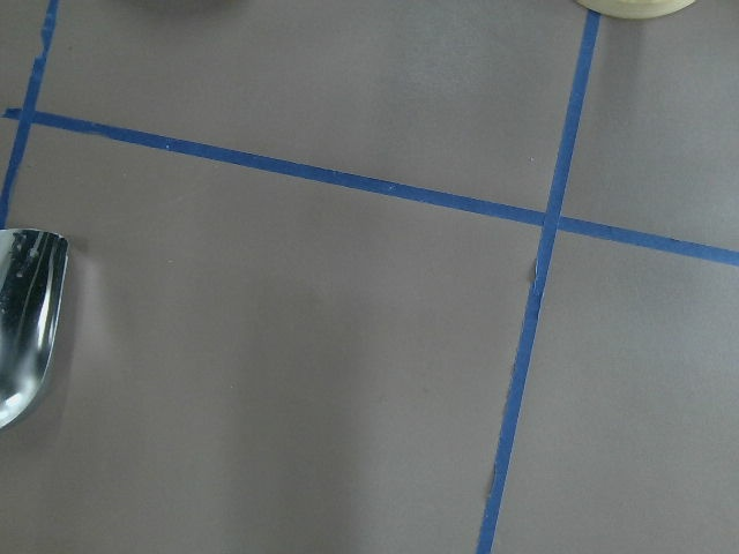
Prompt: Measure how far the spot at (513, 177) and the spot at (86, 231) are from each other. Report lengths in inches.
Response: That's roughly 12.5 in.

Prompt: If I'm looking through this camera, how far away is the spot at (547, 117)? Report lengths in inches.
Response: I'd say 15.3 in.

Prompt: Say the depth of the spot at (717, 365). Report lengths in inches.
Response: It's about 14.9 in away.

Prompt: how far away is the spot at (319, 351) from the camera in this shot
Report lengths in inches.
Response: 15.3 in from the camera.

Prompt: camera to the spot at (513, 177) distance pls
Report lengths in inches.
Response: Estimated at 15.3 in.

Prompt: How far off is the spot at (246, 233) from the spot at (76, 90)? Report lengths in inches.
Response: Close to 6.7 in.

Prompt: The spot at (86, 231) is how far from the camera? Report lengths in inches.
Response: I'd estimate 15.7 in.

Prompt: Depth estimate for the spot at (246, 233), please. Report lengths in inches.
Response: The depth is 15.5 in.

